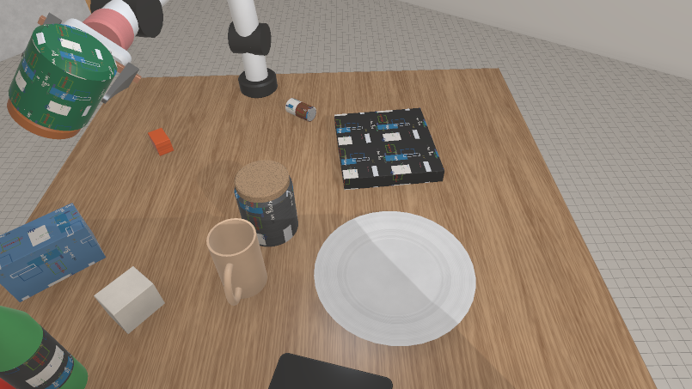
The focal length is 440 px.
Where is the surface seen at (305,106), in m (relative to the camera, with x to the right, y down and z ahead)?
(-0.086, -0.186, 0.939)

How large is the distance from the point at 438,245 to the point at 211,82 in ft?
2.31

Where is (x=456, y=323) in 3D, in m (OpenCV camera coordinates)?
(0.151, 0.176, 0.602)

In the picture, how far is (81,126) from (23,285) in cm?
30.7

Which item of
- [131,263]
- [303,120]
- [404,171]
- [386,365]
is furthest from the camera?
[303,120]

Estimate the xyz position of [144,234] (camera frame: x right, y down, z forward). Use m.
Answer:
(-0.340, 0.067, 0.744)

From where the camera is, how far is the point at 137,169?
2.817 feet

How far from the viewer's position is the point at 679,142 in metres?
2.24

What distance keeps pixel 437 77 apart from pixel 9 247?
905 millimetres

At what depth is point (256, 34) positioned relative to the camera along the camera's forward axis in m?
0.93

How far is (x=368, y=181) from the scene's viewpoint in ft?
2.62

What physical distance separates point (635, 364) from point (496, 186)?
34.5cm

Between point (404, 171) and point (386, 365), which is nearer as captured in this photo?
point (386, 365)

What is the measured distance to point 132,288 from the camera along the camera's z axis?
1.988 feet

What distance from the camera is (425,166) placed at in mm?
807

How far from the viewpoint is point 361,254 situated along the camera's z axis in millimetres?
700

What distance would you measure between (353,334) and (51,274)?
464 millimetres

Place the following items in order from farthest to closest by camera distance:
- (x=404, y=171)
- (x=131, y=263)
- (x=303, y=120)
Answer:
(x=303, y=120) > (x=404, y=171) > (x=131, y=263)

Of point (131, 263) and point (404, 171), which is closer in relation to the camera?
point (131, 263)

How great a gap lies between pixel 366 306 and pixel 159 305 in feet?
0.99

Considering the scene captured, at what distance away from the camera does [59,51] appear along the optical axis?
0.43m

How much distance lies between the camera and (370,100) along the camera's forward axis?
1010 millimetres
